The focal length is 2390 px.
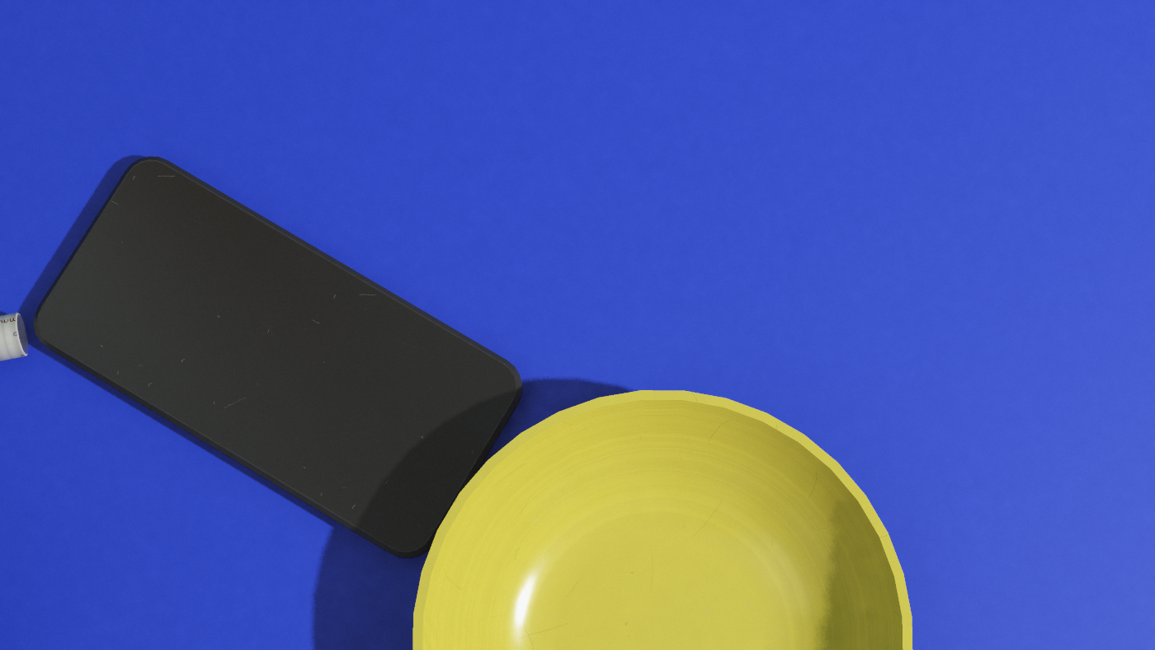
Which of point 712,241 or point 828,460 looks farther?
point 712,241

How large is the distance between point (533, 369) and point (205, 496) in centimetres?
11.3

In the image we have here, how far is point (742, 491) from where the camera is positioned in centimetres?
75.6

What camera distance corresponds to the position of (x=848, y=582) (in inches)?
29.30

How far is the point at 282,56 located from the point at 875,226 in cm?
20.4

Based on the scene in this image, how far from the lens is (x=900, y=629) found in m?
0.73

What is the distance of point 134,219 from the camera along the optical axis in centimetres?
77.5

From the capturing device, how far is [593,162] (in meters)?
0.79

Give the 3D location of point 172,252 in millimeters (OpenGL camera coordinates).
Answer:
(-131, 23, -773)

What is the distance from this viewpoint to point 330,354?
2.517ft

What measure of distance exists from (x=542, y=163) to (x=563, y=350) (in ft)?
0.20

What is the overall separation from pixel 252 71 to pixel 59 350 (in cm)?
11.2

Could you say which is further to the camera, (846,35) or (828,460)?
(846,35)

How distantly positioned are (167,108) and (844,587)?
0.887 ft

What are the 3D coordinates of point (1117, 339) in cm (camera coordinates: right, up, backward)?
(17.5, -0.5, -77.6)

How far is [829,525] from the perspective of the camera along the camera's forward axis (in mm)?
745

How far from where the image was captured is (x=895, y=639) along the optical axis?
72.8cm

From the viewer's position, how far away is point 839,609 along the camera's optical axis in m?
0.75

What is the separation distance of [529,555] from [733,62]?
17.7 centimetres

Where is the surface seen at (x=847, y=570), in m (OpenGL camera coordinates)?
(0.084, -0.076, -0.744)
